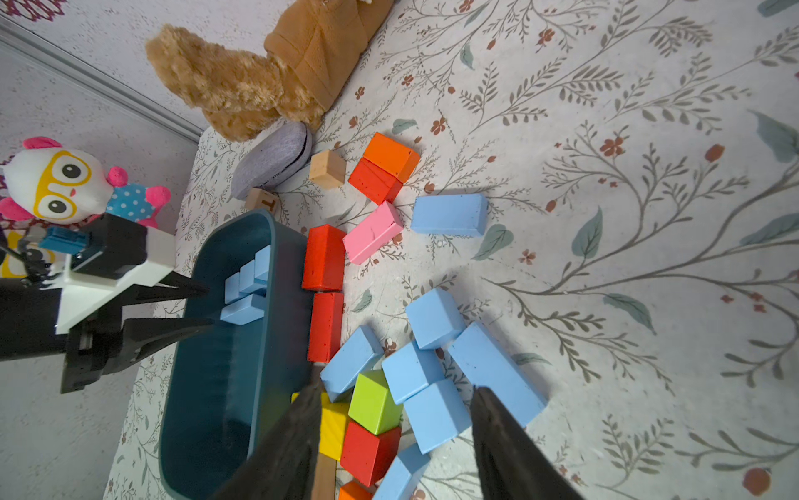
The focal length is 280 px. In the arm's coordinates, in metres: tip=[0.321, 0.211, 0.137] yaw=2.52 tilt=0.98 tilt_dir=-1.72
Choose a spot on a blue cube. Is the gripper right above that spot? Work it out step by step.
Blue cube: pixel (437, 410)
Going straight down, the gripper lands at: (500, 384)
Error right in the image ~ -0.034 m
Error up in the image ~ -0.014 m
Image right, in the arm's axes = (cos(yaw), sin(yaw)) = (cos(2.52), sin(2.52)) = (-0.813, 0.582)
Image up, in the arm's axes = (-sin(yaw), cos(yaw)) = (-0.582, -0.813)
Move = error right * image right + error up * image up = -0.034 * (-0.813, 0.582) + (-0.014) * (-0.582, -0.813) = (0.036, -0.008) m
New position = tip + move = (0.321, 0.211) + (0.036, -0.008) = (0.357, 0.203) m
Length of the move = sqrt(0.036**2 + (-0.008)**2) = 0.037 m
Lined up (within 0.02 m)? 0.037 >= 0.02, so no
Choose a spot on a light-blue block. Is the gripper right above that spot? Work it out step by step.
Light-blue block: pixel (492, 370)
Going straight down, the gripper lands at: (500, 384)
Error right in the image ~ 0.001 m
Error up in the image ~ 0.008 m
Image right, in the arm's axes = (cos(yaw), sin(yaw)) = (cos(2.52), sin(2.52)) = (-0.813, 0.582)
Image up, in the arm's axes = (-sin(yaw), cos(yaw)) = (-0.582, -0.813)
Move = error right * image right + error up * image up = 0.001 * (-0.813, 0.582) + 0.008 * (-0.582, -0.813) = (-0.005, -0.006) m
New position = tip + move = (0.321, 0.211) + (-0.005, -0.006) = (0.316, 0.205) m
Length of the move = sqrt((-0.005)**2 + (-0.006)**2) = 0.008 m
Lined up (within 0.02 m)? 0.008 < 0.02, so yes
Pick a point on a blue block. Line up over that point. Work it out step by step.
Blue block: pixel (434, 315)
Going straight down, the gripper lands at: (500, 384)
Error right in the image ~ -0.032 m
Error up in the image ~ 0.041 m
Image right, in the arm's axes = (cos(yaw), sin(yaw)) = (cos(2.52), sin(2.52)) = (-0.813, 0.582)
Image up, in the arm's axes = (-sin(yaw), cos(yaw)) = (-0.582, -0.813)
Move = error right * image right + error up * image up = -0.032 * (-0.813, 0.582) + 0.041 * (-0.582, -0.813) = (0.002, -0.052) m
New position = tip + move = (0.321, 0.211) + (0.002, -0.052) = (0.323, 0.159) m
Length of the move = sqrt(0.002**2 + (-0.052)**2) = 0.052 m
Lined up already (within 0.02 m)? 0.052 >= 0.02, so no
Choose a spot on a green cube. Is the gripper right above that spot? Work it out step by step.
Green cube: pixel (375, 412)
Going straight down, the gripper lands at: (500, 384)
Error right in the image ~ -0.083 m
Error up in the image ~ -0.020 m
Image right, in the arm's axes = (cos(yaw), sin(yaw)) = (cos(2.52), sin(2.52)) = (-0.813, 0.582)
Image up, in the arm's axes = (-sin(yaw), cos(yaw)) = (-0.582, -0.813)
Move = error right * image right + error up * image up = -0.083 * (-0.813, 0.582) + (-0.020) * (-0.582, -0.813) = (0.079, -0.032) m
New position = tip + move = (0.321, 0.211) + (0.079, -0.032) = (0.400, 0.179) m
Length of the move = sqrt(0.079**2 + (-0.032)**2) = 0.085 m
Lined up (within 0.02 m)? 0.085 >= 0.02, so no
